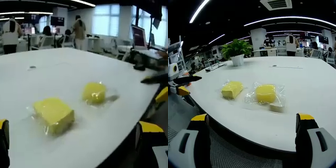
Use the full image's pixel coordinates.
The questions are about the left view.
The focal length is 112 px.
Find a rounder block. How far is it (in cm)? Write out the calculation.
Location: (94, 92)
Opposite edges: (83, 91), (105, 94)
Apparent span = √((105 − 83)² + (94 − 91)²) = 22 px
Actual span ≈ 6.9 cm
Distance = focal length × actual span ÷ apparent span = 112 × 6.9 ÷ 22 = 35.1 cm
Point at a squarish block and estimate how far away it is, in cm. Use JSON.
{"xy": [53, 114], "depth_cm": 23.2}
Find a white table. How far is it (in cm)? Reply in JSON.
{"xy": [4, 85], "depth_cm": 41.1}
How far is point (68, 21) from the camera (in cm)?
613.3
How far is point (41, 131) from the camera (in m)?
0.226
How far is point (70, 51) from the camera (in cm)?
121.3
